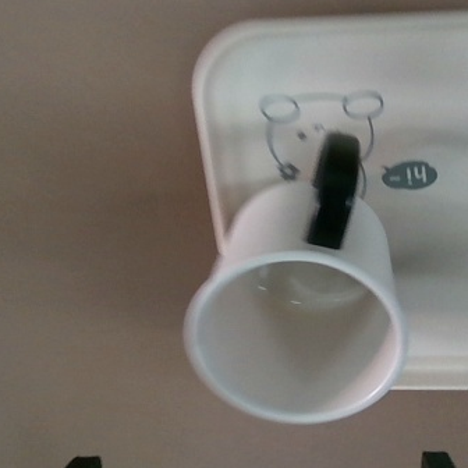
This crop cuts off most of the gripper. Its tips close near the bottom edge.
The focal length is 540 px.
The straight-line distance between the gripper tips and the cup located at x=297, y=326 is 156 mm.
